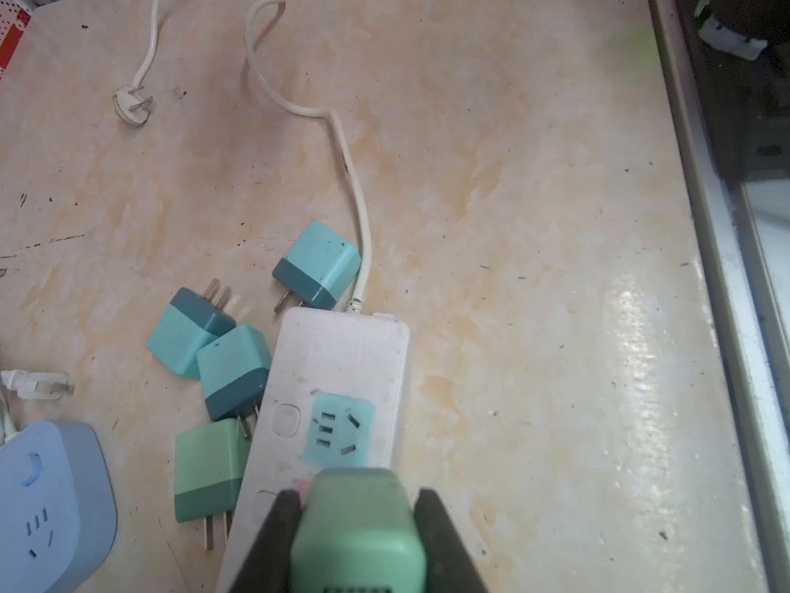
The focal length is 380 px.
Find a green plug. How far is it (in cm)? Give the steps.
Position in the image: (358, 551)
Edges: (290, 552), (425, 556)
Size in the image = √((425 - 290)² + (556 - 552)²) = 135 px
True size ≈ 2.4 cm
Depth = focal length × true size / size in the image = 380 × 2.4 / 135 = 6.8 cm
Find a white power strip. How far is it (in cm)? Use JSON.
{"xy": [332, 400], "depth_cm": 20.5}
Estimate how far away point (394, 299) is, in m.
0.246
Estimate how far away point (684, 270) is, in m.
0.206
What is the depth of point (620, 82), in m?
0.252
